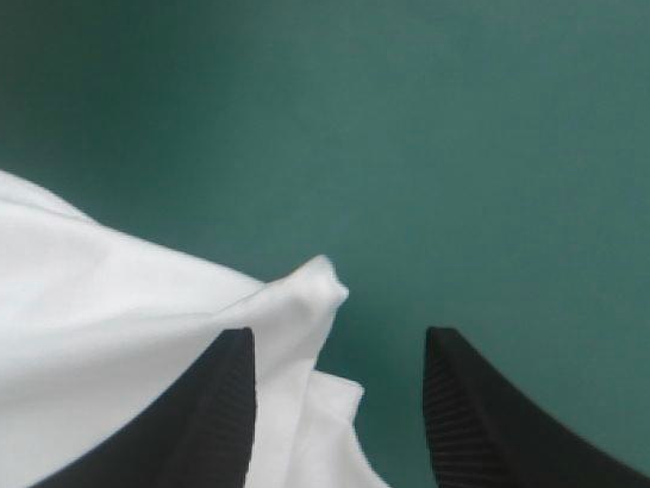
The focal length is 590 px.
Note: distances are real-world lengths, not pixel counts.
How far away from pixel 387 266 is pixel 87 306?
111mm

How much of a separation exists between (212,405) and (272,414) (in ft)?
0.406

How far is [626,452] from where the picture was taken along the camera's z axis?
8.86 inches

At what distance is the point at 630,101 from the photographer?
0.787 ft

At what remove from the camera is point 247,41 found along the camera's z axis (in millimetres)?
244

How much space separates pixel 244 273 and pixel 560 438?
0.163 metres

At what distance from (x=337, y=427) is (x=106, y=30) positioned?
0.185 meters

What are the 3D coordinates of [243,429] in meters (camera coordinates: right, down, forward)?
(-0.015, 0.034, 0.110)

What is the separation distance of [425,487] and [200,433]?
0.164 meters

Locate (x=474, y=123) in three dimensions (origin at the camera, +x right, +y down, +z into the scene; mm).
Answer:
(61, -50, 240)

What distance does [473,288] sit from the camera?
0.761ft

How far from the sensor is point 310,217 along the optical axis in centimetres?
23.4

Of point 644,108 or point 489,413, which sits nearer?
point 489,413

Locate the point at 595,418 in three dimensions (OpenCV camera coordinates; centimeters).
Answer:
(10.2, 6.6, 22.6)

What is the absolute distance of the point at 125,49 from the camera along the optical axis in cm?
24.3

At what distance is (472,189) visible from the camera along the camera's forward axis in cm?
23.6

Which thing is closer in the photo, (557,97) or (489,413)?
(489,413)

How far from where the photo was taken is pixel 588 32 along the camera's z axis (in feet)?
0.799

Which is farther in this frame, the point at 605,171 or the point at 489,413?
the point at 605,171

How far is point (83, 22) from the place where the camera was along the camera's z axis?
24.5 centimetres

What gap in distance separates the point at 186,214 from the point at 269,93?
0.060 meters
